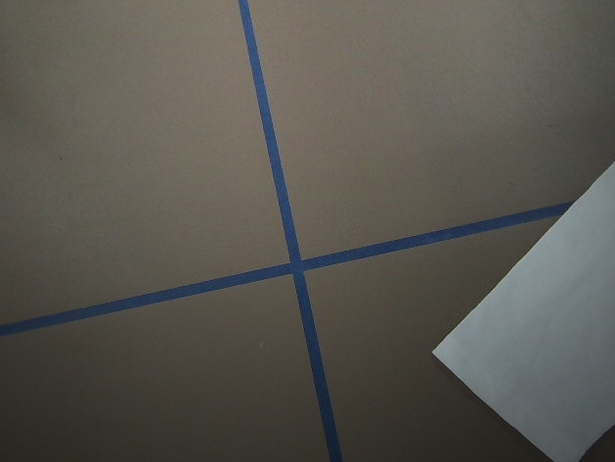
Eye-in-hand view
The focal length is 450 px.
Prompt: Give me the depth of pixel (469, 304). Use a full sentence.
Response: The distance between the lens and pixel (469, 304) is 38.5 centimetres.

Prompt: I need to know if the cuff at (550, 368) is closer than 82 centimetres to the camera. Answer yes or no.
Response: Yes

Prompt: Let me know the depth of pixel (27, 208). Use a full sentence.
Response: The z-distance from the camera to pixel (27, 208) is 44.3 centimetres.

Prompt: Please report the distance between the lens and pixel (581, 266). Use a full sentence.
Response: The depth of pixel (581, 266) is 38.5 centimetres.

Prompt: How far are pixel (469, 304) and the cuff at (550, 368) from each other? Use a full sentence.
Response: The segment joining pixel (469, 304) and the cuff at (550, 368) has a length of 7.9 centimetres.

